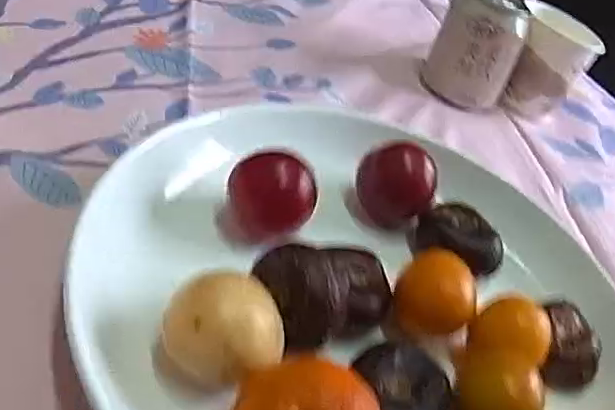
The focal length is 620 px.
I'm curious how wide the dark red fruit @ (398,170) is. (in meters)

0.042m

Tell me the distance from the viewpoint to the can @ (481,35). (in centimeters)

39.9cm

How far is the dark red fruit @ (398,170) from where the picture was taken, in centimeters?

28.5cm

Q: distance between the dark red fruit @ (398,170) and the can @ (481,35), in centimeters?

19.5cm

